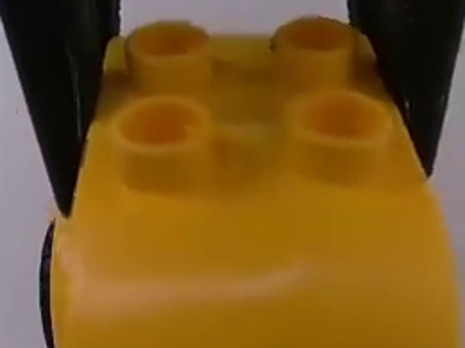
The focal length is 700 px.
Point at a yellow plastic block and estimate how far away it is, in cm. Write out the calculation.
Pixel: (256, 297)
Endpoints: (54, 273), (449, 250)
Apparent span = sqrt((449 - 54)^2 + (273 - 250)^2) = 396 px
Physical span ≈ 3.5 cm
Distance = focal length * physical span / apparent span = 700 * 3.5 / 396 = 6.2 cm
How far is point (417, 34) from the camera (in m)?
0.07
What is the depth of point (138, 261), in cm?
6.1
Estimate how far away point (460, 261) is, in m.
0.14
